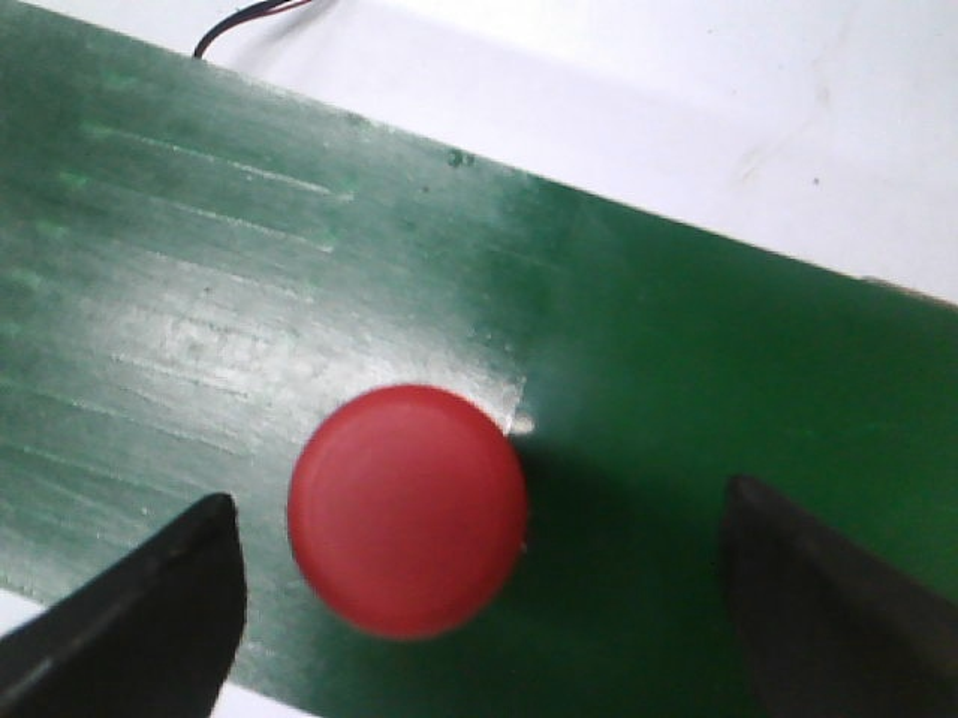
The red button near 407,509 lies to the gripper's left.
